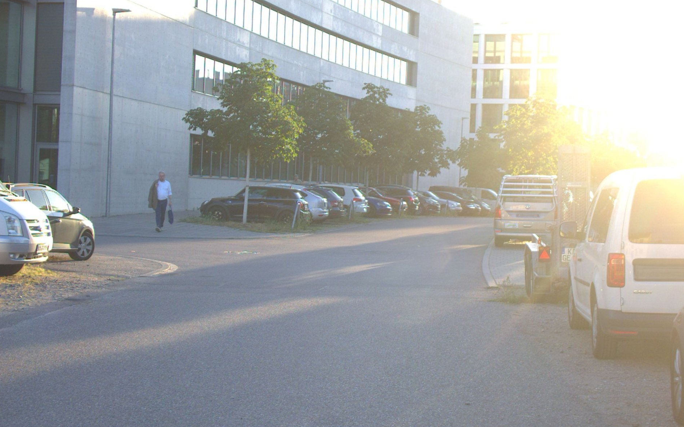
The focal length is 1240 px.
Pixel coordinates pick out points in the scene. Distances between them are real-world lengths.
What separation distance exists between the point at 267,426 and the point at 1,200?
11.5m

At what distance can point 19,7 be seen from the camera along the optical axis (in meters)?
43.4

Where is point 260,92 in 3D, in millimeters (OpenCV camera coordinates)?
(-2702, -3955, 40930)

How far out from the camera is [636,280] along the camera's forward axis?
11.0m

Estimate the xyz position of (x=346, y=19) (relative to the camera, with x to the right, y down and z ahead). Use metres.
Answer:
(0.25, -11.13, 71.76)

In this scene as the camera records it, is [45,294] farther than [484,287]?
No

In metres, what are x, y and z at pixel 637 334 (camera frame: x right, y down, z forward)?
(2.59, 1.05, 10.94)

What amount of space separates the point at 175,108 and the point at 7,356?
37798 mm

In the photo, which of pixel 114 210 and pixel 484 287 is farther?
pixel 114 210

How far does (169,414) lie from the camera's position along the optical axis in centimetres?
867

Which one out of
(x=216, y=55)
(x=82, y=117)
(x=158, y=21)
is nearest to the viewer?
(x=82, y=117)

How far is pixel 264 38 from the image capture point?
59.4 meters

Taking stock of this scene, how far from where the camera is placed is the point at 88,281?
20148mm

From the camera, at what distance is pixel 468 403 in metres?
9.26

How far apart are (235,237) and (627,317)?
26074 millimetres

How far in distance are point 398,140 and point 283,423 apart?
172 feet

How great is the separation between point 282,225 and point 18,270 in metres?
21.3

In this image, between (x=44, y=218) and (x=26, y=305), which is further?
(x=44, y=218)

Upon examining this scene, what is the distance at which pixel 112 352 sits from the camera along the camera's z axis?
11856 millimetres

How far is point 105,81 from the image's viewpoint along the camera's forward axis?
41.6m

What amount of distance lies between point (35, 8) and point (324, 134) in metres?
13.0

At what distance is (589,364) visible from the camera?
11.7 m

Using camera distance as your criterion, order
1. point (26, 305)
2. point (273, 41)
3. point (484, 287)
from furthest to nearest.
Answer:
point (273, 41) > point (484, 287) > point (26, 305)
